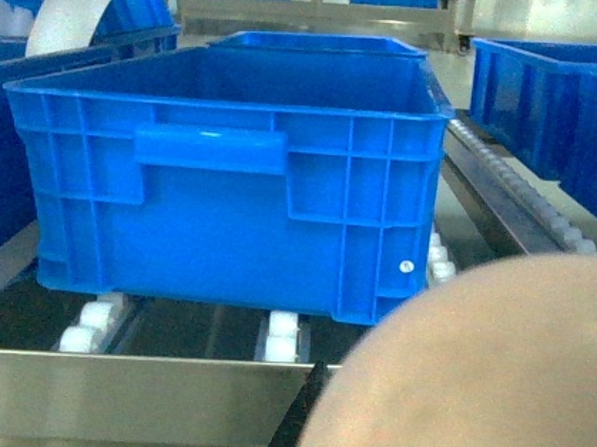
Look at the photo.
Q: Estimate how far from the lens the cream tray @ (539,419) is. In centimetres, please.
A: 6.2 cm
Q: Is the spot at pixel (56,299) nearer to the camera than the spot at pixel (564,303), or the other way round?
A: the spot at pixel (564,303)
Q: Could you work out the distance between the cream tray @ (539,419) and the spot at pixel (42,171) in centimetres?
A: 43.4 cm
Q: Depth reading at the spot at pixel (381,345) in centimetres?
A: 8.4 cm
Q: Answer this for the image: the spot at pixel (321,302) closer to the camera than the spot at pixel (482,284)?
A: no
Q: Which is further off, the spot at pixel (42,171) or the spot at pixel (533,306)?
A: the spot at pixel (42,171)
Q: How far is it from the spot at pixel (533,306) over to the spot at pixel (564,303) in centimetres?
A: 0.4 cm
